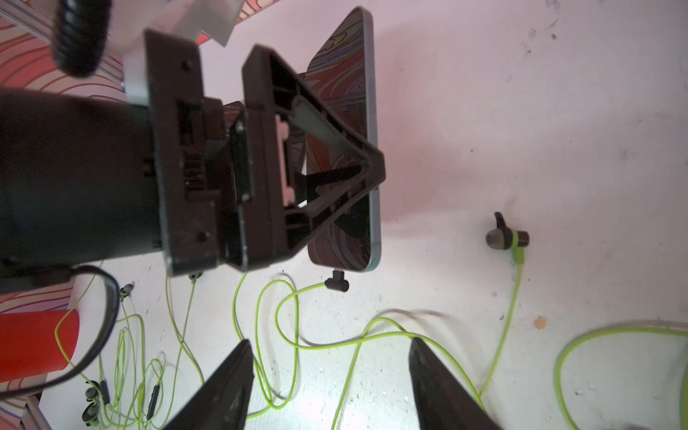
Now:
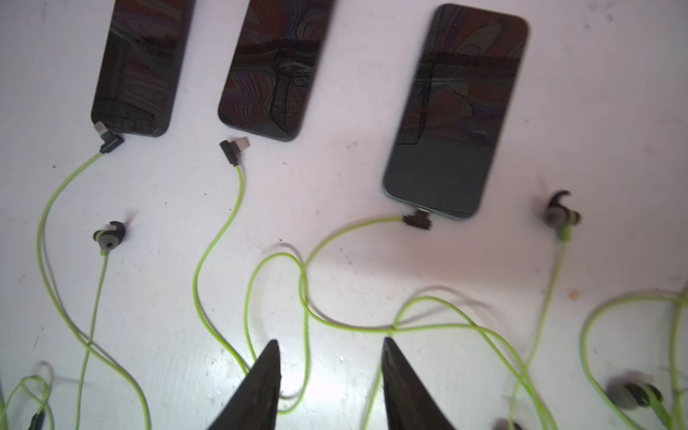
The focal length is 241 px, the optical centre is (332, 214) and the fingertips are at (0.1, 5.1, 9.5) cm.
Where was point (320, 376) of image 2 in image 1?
[306, 383]
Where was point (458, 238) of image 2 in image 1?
[411, 264]
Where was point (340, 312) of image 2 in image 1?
[320, 330]
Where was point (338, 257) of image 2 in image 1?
[319, 283]
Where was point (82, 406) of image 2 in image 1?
[176, 383]
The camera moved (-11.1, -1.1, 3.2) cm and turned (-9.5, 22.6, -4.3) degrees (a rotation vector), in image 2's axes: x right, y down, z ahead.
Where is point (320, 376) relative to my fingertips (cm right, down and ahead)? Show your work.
In image 1: (306, 383)
Lens distortion: small
Corrected for the turn = (306, 383) rotated by (9.5, -22.6, 4.3) degrees = (196, 341)
Shift in x = 196 − 320 = -124 px
Pixels from centre = 196 − 332 = -136 px
Depth = (focal length × move right − pixels from centre × move ahead) ÷ shift = (241 × (-11.1) − (-136) × 3.2) ÷ (-124) = (-2675.1 − (-435.2)) ÷ (-124) = -2239.9 ÷ (-124) = 18.1 cm
Right of the camera ≈ -0.9 cm
Down from the camera ≈ 11.3 cm
From the fingertips = (right, down, depth) − fingertips = (-0.9, 11.3, 18.1) − (0.1, 5.1, 9.5) = (-1.0, 6.2, 8.6) cm
Is that point where the fingertips would close? no
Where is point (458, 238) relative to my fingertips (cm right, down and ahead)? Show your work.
In image 1: (411, 264)
Lens distortion: small
Corrected for the turn = (411, 264) rotated by (9.5, -22.6, 4.3) degrees = (310, 224)
Shift in x = 310 − 458 = -148 px
Pixels from centre = 310 − 332 = -22 px
Depth = (focal length × move right − pixels from centre × move ahead) ÷ shift = (241 × (-11.1) − (-22) × 3.2) ÷ (-148) = (-2675.1 − (-70.4)) ÷ (-148) = -2604.7 ÷ (-148) = 17.6 cm
Right of the camera ≈ 9.2 cm
Down from the camera ≈ 1.6 cm
From the fingertips = (right, down, depth) − fingertips = (9.2, 1.6, 17.6) − (0.1, 5.1, 9.5) = (9.1, -3.5, 8.1) cm
Is that point where the fingertips would close? no
